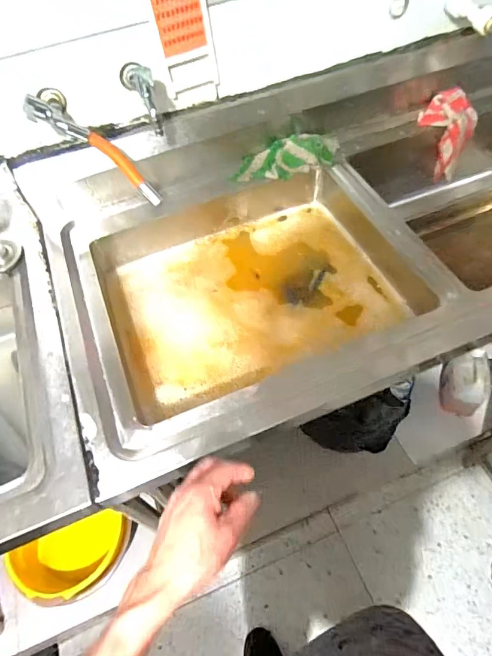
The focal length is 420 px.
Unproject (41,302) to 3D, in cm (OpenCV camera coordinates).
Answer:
(-35.2, -4.4, 71.8)

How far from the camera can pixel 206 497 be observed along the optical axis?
0.403 meters

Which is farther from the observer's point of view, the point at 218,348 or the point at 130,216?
the point at 130,216

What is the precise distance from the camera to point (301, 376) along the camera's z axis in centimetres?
69.7

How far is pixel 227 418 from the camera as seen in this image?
57.6cm

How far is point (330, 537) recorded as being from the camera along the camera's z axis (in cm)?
130.6

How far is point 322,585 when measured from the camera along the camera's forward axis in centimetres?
124.2

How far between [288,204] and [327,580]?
1.095 m

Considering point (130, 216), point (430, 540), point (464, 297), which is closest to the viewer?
point (464, 297)

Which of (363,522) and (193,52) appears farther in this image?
(363,522)

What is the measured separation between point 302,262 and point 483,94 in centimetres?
65.7

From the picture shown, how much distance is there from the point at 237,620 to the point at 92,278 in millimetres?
1086

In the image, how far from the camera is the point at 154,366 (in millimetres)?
741

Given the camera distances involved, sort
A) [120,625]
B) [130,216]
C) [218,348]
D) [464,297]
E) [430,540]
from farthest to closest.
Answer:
[430,540]
[130,216]
[218,348]
[464,297]
[120,625]

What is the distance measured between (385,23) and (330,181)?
0.310 metres

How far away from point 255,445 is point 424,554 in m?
0.608

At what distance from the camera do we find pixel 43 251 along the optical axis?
0.788 metres

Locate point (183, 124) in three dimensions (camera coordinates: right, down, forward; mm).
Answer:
(-120, -389, 797)

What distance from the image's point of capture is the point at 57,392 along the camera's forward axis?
0.607 meters

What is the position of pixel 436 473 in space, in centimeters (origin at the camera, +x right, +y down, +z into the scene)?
(64.2, 49.1, 140.3)

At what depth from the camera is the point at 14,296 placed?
0.743 meters

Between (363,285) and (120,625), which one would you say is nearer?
(120,625)

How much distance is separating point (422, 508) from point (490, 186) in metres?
0.981
